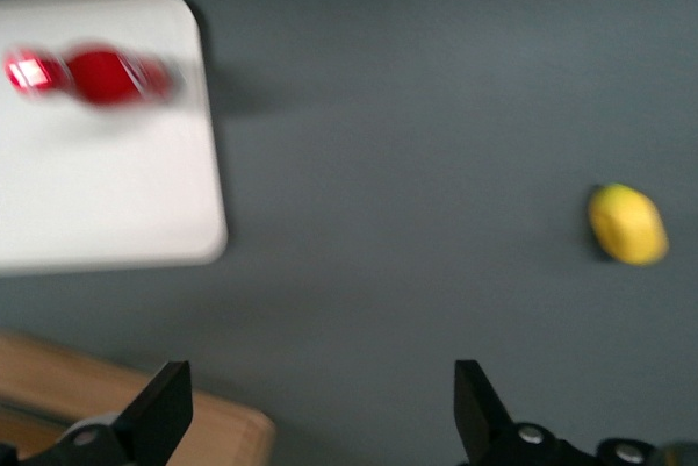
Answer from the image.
**the move, not forward, that aims the claw at the bottle? Give it in inches. No need to be exact. Count right and down as positive.**
[-7, -5]

**Am I to the right of the tray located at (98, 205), meaning I should slide left? Yes or no?**
Yes

**how far ahead along the gripper direction is the bottle
Give it in inches. No need to be exact.**
7

**Distance the end effector must still advance to come level with the tray? Give it in inches. No need to be exact.**
13

**In the wrist camera's image, what's the vertical gap between the tray and the gripper's pointing direction? Give it in inches. No need to be exact. Count down as positive.**
-1

